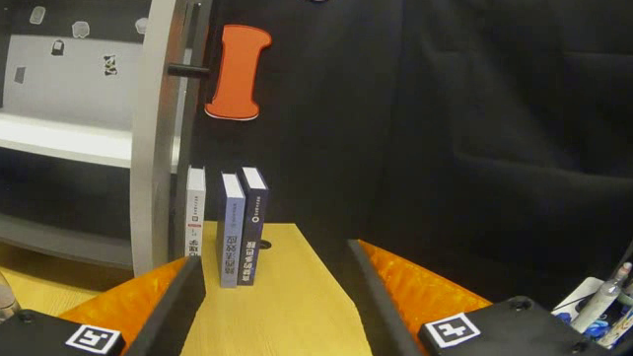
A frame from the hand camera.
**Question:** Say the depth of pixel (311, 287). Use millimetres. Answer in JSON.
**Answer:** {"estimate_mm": 738}

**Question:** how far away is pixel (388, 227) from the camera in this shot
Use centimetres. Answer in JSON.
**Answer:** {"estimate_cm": 112.0}

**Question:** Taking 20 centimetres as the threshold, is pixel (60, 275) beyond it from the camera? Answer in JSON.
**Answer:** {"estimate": true}

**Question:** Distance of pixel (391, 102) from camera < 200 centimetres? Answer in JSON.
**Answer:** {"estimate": true}

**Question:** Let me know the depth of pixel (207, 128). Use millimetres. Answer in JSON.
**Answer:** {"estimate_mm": 866}

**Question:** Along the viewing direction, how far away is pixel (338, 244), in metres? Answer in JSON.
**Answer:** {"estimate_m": 1.181}

